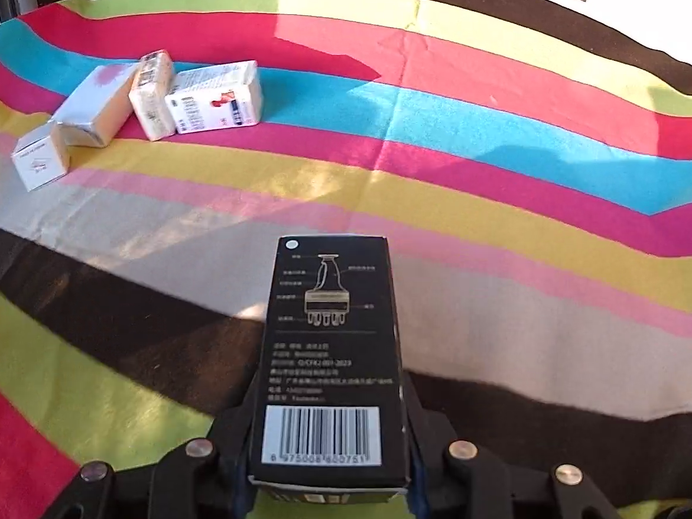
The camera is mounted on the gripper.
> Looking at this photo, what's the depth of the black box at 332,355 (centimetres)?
9.5 cm.
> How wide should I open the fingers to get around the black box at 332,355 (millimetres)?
37 mm.
